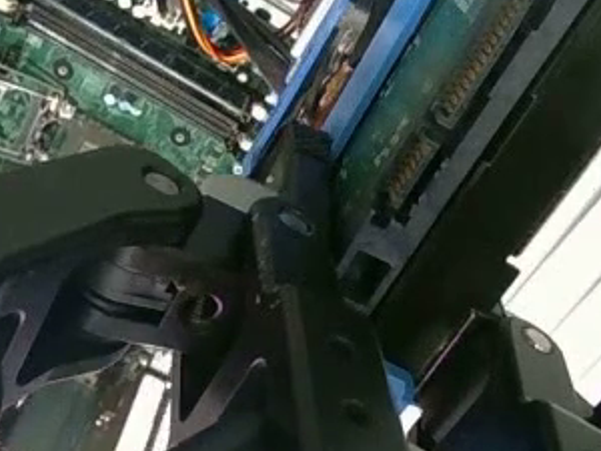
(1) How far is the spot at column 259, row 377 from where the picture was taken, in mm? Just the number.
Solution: 90
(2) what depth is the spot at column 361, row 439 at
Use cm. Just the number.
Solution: 8
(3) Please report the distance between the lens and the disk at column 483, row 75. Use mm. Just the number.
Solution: 114
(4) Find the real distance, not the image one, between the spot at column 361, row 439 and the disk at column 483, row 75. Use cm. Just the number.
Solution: 6
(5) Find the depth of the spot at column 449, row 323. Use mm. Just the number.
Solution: 132
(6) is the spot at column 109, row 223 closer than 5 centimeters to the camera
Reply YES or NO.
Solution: NO
